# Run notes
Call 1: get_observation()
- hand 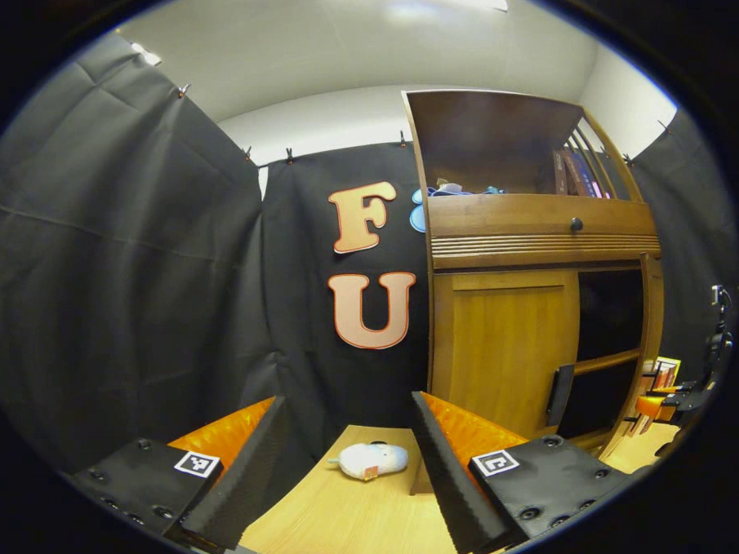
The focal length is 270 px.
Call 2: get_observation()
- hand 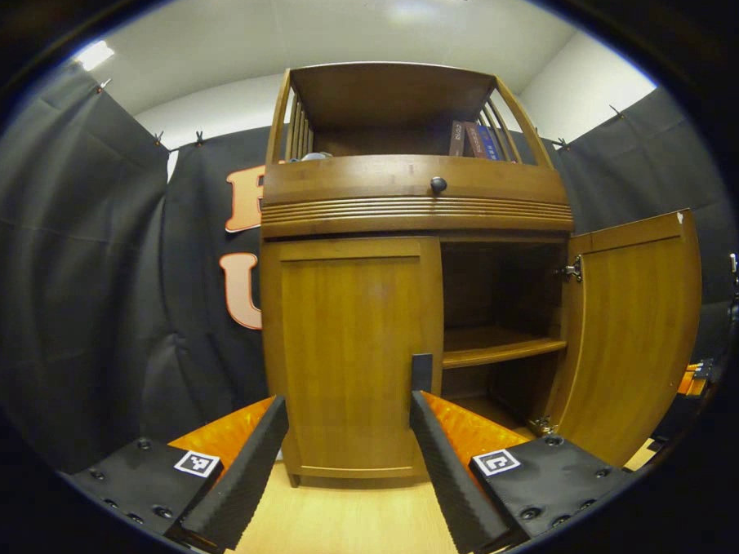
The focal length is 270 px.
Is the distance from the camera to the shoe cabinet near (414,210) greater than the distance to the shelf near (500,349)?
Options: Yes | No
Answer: No
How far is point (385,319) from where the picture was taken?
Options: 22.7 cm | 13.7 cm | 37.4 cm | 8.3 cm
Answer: 37.4 cm
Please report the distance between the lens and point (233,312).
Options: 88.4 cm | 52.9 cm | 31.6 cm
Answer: 88.4 cm
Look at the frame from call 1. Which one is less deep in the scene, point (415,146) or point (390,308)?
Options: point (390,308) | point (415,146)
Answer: point (415,146)
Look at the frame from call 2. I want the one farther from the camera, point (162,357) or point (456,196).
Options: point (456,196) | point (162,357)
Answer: point (162,357)
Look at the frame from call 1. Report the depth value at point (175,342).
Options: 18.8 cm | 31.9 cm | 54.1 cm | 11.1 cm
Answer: 54.1 cm
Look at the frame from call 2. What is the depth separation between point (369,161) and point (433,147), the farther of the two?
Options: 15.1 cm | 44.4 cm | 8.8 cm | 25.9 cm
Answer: 44.4 cm
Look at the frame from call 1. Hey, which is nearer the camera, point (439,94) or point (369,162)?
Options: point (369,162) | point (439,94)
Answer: point (439,94)
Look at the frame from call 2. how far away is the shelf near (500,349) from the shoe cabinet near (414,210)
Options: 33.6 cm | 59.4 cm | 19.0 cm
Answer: 33.6 cm
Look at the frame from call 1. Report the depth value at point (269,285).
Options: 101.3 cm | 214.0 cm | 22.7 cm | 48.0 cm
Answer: 101.3 cm
